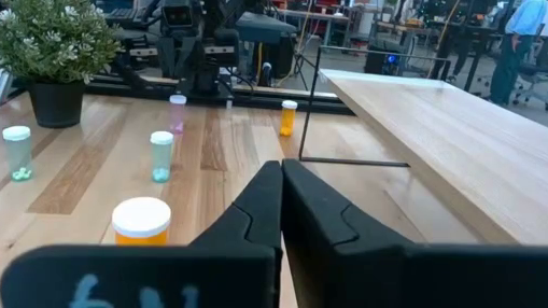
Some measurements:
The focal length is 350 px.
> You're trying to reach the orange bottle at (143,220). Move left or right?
That's left.
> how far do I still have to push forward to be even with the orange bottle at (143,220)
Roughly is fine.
0.13 metres along the approach axis.
